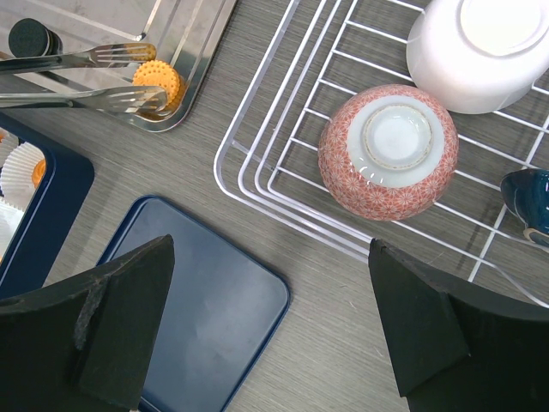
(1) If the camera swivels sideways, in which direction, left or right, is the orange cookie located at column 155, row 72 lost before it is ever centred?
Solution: right
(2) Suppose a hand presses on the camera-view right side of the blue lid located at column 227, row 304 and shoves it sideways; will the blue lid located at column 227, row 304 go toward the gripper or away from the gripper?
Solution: away from the gripper
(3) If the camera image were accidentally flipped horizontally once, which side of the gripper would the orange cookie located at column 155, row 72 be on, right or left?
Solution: right
